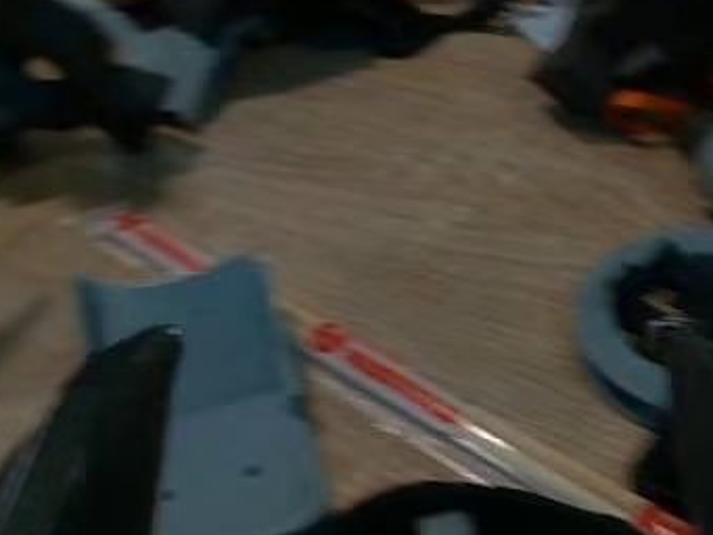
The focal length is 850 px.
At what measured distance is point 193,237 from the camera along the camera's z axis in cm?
24.6

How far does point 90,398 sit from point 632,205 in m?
0.177

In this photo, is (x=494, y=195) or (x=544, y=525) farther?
(x=494, y=195)

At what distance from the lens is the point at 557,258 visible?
0.214 meters

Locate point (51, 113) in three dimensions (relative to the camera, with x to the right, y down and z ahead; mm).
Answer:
(-109, -55, 301)

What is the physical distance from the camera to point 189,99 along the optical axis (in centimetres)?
30.4

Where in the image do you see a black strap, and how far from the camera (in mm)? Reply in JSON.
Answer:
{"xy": [521, 519], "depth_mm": 150}

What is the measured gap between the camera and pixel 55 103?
0.981 ft

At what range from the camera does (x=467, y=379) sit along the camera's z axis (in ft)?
0.609

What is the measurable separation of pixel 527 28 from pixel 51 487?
0.972 feet

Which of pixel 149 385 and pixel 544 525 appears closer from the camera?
pixel 149 385

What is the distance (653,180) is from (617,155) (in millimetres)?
16

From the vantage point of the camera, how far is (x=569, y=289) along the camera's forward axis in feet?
0.668

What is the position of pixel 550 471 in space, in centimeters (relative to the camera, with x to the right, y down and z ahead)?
(3.7, 3.9, 16.3)

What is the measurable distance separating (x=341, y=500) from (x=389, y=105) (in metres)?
0.166

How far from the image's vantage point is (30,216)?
267 mm

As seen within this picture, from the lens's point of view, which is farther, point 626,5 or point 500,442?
point 626,5

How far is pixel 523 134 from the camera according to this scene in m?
0.264
